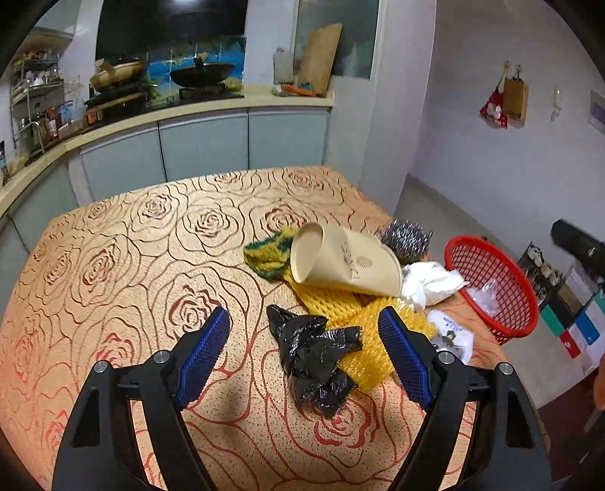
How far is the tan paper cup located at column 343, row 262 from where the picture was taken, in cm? 17.9 centimeters
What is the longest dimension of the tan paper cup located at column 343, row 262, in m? 0.102 meters
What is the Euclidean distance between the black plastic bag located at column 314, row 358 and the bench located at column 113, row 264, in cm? 26.1 centimeters
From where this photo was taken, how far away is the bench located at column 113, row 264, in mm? 218 millimeters
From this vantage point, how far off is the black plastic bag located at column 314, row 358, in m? 0.131 meters
